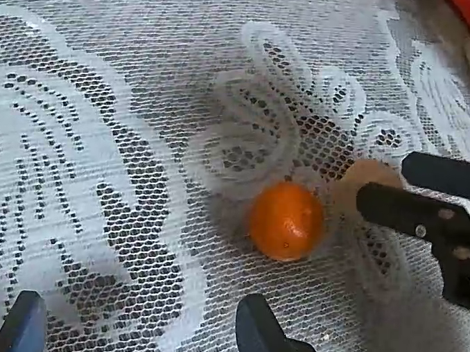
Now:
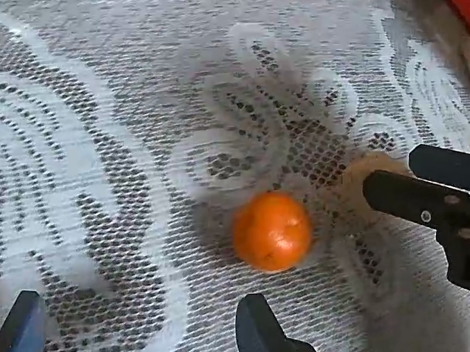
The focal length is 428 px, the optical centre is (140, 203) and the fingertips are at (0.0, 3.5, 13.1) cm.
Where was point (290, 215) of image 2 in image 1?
[302, 205]
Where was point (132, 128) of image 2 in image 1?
[149, 121]
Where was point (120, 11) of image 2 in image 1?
[136, 8]
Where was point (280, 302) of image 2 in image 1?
[293, 291]
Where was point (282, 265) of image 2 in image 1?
[295, 254]
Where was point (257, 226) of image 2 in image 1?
[271, 216]
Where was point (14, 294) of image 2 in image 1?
[27, 286]
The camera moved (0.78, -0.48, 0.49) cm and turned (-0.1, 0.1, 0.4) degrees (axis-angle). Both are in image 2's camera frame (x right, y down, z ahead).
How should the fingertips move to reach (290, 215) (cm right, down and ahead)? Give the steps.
Match in image 1: (302, 205)
Lens distortion: too large to triangulate
Depth by eye ≈ 16.5 cm
Right of the camera ≈ 6.1 cm
Down from the camera ≈ 0.5 cm
Offset = (right, down, depth) − fingertips = (6.1, 0.5, 16.5) − (0.0, 3.5, 13.1) = (6.1, -3.0, 3.4) cm
Between the fingers? no
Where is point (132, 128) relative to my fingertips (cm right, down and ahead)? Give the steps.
Match in image 1: (149, 121)
Lens distortion: small
Corrected for the turn = (149, 121) rotated by (0.1, -0.1, -0.4) degrees = (148, 120)
Disparity in x = 148 − 132 = 16 px
Pixels from centre = 148 − 140 = 8 px
Depth = (focal length × move right − pixels from centre × move ahead) / disparity = (428 × 0.78 − 8 × 0.49) / 16 = (333.84 − 3.92) / 16 = 329.92 / 16 = 20.6 cm
Right of the camera = (x − centre x) × depth / focal length = (132 − 140) × 20.6 / 428 = -0.4 cm
Down from the camera = (y − centre y) × depth / focal length = (128 − 203) × 20.6 / 428 = -3.6 cm
Offset = (right, down, depth) − fingertips = (-0.4, -3.6, 20.6) − (0.0, 3.5, 13.1) = (-0.4, -7.1, 7.5) cm
Between the fingers? no
